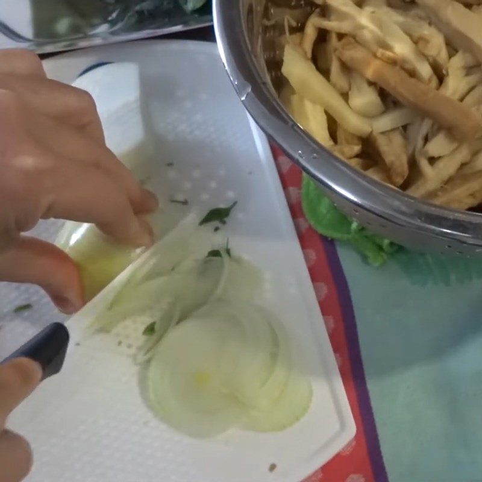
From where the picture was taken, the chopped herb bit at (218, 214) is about 500 mm away.
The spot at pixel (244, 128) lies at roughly 522 mm from the camera.
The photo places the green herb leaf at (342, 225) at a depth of 483 mm.
